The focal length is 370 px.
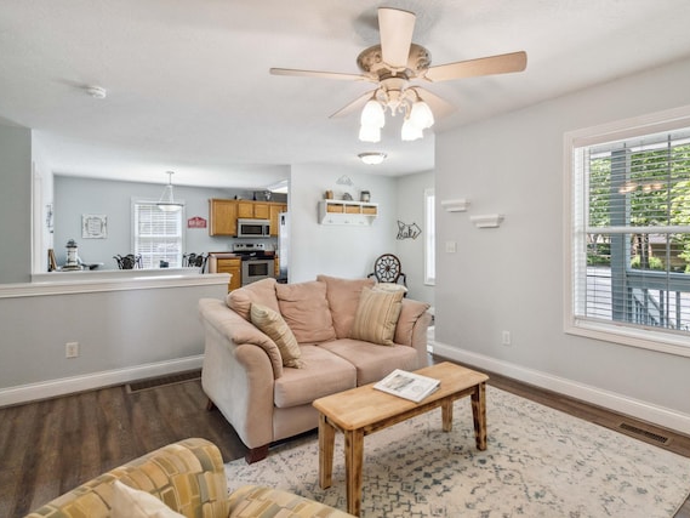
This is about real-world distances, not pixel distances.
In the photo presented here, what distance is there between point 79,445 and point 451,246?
3.51 meters

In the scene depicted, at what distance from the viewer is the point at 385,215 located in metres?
6.73

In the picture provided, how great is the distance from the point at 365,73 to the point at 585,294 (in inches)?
96.7

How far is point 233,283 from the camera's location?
7605 mm

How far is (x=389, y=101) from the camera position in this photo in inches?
80.8

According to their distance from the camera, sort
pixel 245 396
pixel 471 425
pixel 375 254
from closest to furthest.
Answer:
pixel 245 396 → pixel 471 425 → pixel 375 254

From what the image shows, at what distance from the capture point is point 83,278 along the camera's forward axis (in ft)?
14.9

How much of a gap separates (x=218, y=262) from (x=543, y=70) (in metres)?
6.44

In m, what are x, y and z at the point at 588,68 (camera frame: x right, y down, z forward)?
(1.69, -1.32, 2.55)

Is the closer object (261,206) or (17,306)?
(17,306)

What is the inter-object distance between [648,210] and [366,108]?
7.38 feet

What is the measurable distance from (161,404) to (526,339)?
3139mm

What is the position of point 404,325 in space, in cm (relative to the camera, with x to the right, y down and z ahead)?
(49, 55, 305)

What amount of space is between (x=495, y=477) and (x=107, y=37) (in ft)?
10.9

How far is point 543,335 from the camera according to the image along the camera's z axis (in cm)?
320

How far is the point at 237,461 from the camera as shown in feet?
7.30

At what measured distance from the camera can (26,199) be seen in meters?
3.69

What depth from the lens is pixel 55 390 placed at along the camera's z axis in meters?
3.21

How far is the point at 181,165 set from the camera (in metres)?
5.97

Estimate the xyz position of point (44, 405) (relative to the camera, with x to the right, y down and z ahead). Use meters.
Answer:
(-2.39, 1.17, 3.03)

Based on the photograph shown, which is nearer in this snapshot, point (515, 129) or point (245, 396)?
point (245, 396)

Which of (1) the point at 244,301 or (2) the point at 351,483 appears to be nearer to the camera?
(2) the point at 351,483

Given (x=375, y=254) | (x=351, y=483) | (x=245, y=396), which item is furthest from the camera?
(x=375, y=254)
